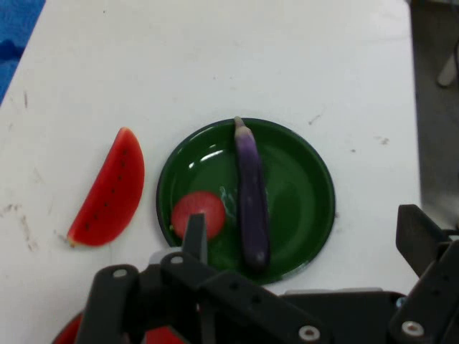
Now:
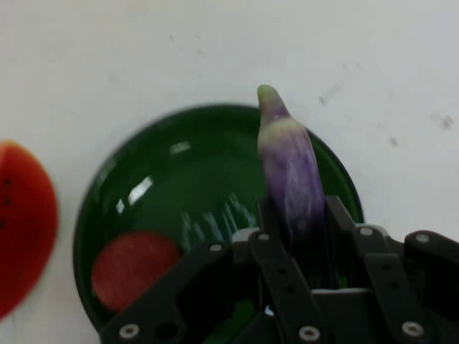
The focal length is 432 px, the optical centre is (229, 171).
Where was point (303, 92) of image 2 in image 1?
[298, 117]
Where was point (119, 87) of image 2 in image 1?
[181, 105]
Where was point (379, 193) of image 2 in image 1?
[342, 178]
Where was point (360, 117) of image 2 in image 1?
[332, 134]
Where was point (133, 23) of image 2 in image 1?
[190, 66]
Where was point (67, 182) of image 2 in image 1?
[147, 161]
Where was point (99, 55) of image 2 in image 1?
[168, 84]
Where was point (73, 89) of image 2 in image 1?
[150, 104]
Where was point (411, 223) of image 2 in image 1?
[361, 196]
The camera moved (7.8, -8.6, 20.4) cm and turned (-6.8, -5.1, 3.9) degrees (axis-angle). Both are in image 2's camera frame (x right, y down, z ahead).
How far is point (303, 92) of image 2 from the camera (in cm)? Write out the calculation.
Same point in image 1: (298, 117)
Lens distortion: small
With the camera's turn undone = (298, 117) rotated by (6.8, 5.1, -3.9) degrees = (334, 56)
Disparity in y = 56 - 92 = -36 px
Pixels from centre = 56 - 171 = -115 px
Depth = (focal length · move down - pixels from centre · move ahead) / disparity = (432 · (-8.6) - (-115) · 20.4) / (-36) = (-3715.2 - (-2346)) / (-36) = -1369.2 / (-36) = 38.0 cm
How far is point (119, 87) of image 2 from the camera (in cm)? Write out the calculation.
Same point in image 1: (181, 105)
Lens distortion: small
With the camera's turn undone = (181, 105) rotated by (6.8, 5.1, -3.9) degrees = (213, 54)
Disparity in x = 213 - 119 = 94 px
Pixels from centre = 213 - 229 = -16 px
Depth = (focal length · move right - pixels from centre · move ahead) / disparity = (432 · 7.8 - (-16) · 20.4) / 94 = (3369.6 - (-326.4)) / 94 = 3696 / 94 = 39.3 cm
